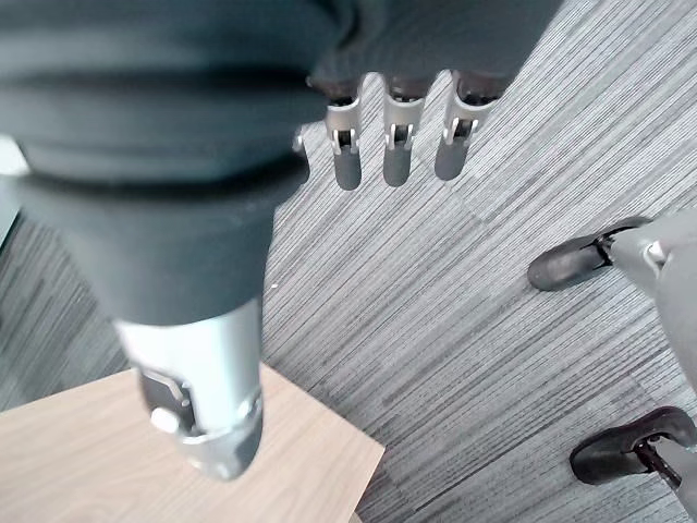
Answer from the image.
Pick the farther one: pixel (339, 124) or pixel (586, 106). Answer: Pixel (586, 106)
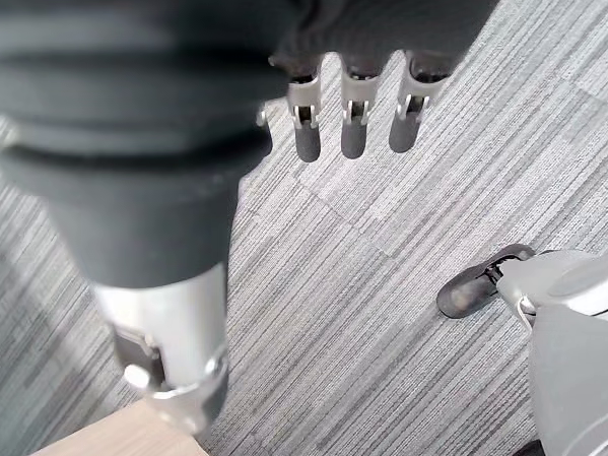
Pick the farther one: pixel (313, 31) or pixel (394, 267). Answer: Pixel (394, 267)
